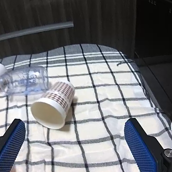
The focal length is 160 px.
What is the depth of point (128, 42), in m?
1.046
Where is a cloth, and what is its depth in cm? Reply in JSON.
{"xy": [98, 160], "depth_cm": 24.7}
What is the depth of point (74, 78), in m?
0.434
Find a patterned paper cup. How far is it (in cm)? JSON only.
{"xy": [53, 105], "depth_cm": 27.6}
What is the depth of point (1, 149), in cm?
7.7
